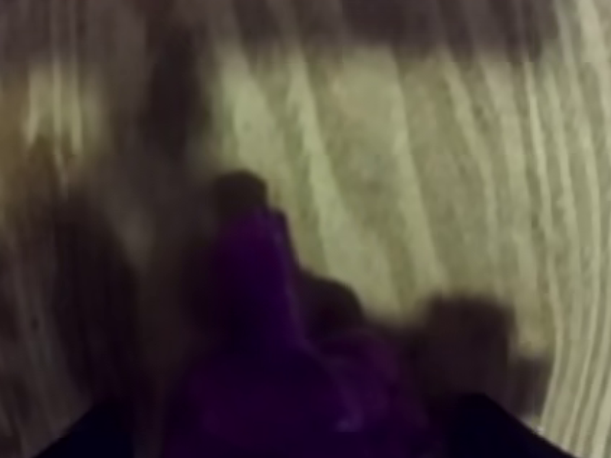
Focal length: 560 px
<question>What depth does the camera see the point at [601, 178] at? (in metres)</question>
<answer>0.131 m</answer>
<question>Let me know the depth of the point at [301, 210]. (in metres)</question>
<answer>0.133 m</answer>
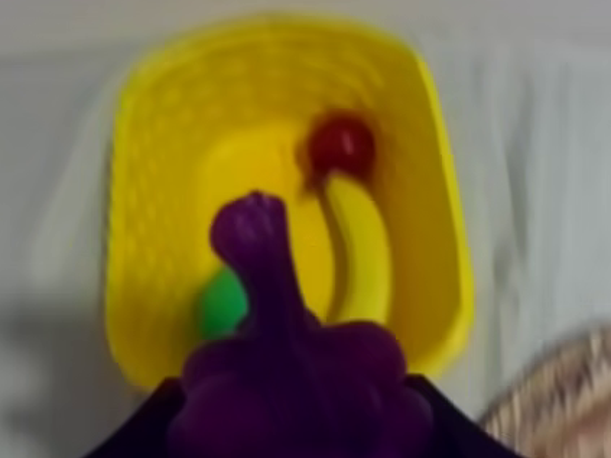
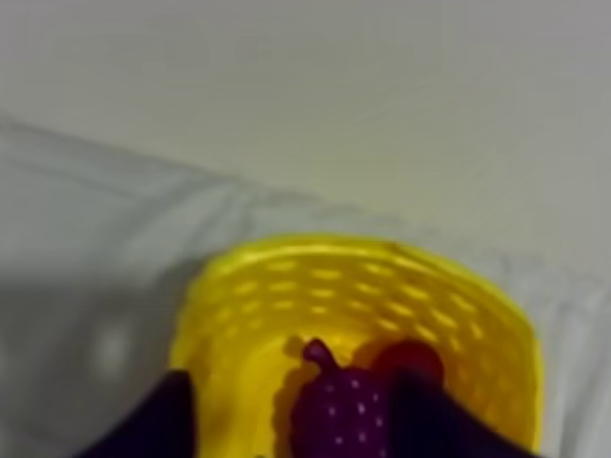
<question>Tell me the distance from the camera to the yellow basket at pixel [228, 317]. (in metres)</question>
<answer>0.320 m</answer>
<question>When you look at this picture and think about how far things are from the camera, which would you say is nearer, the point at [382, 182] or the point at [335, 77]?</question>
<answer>the point at [335, 77]</answer>
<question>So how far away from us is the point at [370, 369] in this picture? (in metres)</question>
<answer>0.370 m</answer>
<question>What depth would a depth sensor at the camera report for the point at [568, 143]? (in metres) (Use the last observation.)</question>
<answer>0.334 m</answer>
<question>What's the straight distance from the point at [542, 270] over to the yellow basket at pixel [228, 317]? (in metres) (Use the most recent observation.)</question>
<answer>0.271 m</answer>
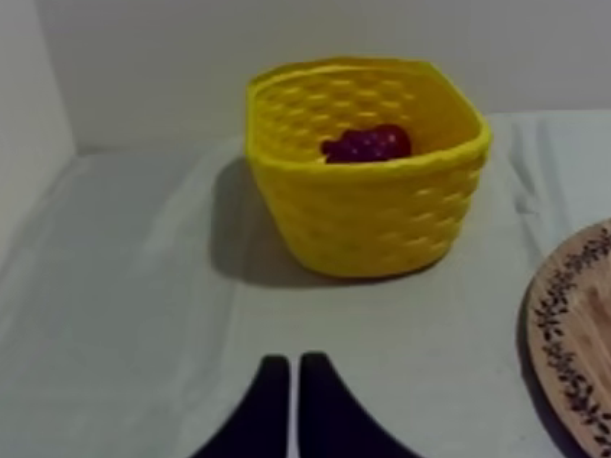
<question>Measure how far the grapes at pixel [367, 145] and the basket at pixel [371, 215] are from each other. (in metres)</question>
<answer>0.142 m</answer>
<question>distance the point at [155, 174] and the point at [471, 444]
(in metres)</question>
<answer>0.480 m</answer>
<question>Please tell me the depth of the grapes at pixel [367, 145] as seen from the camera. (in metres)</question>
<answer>0.527 m</answer>
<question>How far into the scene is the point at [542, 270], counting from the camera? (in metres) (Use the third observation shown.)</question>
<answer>0.439 m</answer>
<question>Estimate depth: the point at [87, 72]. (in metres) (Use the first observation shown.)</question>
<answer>0.124 m</answer>
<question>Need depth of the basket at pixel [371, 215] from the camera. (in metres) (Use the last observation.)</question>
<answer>0.404 m</answer>
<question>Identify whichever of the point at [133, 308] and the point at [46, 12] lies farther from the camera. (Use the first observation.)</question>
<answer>the point at [133, 308]</answer>
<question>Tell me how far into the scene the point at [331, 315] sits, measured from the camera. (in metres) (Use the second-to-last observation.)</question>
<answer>0.372 m</answer>
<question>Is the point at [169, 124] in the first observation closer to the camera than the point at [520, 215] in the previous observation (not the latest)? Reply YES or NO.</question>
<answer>YES</answer>
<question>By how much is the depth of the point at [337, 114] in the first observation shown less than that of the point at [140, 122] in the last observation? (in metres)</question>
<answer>0.573 m</answer>
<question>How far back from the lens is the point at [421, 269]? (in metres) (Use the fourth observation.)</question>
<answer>0.459 m</answer>
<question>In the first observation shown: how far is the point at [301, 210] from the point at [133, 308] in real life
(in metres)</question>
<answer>0.051 m</answer>
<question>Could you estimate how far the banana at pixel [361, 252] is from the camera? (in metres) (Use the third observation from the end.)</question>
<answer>0.372 m</answer>
